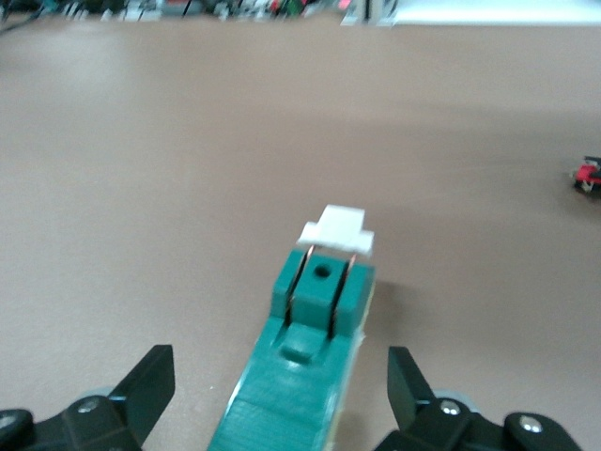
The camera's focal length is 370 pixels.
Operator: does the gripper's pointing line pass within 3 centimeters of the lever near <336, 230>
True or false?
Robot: false
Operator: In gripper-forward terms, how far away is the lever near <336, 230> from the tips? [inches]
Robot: ~1.7 inches
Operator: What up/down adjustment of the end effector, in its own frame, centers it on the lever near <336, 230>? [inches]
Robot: 2.3 inches up
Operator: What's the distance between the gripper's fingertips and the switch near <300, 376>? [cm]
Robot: ~1.2 centimeters
